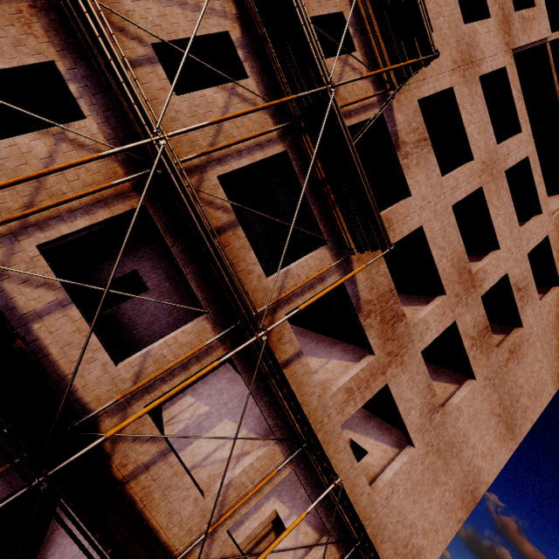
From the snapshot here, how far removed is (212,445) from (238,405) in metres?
1.73

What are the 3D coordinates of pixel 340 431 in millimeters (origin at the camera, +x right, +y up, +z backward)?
(1863, -4678, -8578)

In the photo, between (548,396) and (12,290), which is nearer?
(12,290)

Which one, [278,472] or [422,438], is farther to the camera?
[422,438]

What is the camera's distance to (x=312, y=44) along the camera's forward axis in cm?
616

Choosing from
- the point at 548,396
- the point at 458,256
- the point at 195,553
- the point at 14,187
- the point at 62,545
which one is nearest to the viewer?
the point at 14,187

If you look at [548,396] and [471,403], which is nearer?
[471,403]

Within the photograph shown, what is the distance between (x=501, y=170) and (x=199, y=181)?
12.9 metres

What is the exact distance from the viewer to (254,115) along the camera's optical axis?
734 cm

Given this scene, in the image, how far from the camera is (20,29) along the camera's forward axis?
17.5ft

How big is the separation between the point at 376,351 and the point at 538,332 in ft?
33.5

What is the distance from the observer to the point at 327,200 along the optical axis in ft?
26.3

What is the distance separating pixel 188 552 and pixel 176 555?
1.28 feet

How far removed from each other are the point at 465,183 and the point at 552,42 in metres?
12.2

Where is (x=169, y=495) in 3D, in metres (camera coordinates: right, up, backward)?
(-2.58, -5.05, -6.53)

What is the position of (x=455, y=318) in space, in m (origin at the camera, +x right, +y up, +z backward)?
(6.83, -1.51, -10.84)

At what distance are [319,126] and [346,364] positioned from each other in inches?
305

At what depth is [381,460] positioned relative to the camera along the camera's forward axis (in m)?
10.6

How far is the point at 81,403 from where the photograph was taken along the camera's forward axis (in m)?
5.80

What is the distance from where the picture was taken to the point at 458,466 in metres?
11.0

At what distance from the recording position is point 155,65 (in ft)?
20.8

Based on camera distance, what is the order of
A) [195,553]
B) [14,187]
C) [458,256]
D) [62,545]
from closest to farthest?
[14,187], [195,553], [62,545], [458,256]

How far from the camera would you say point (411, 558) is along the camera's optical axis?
391 inches
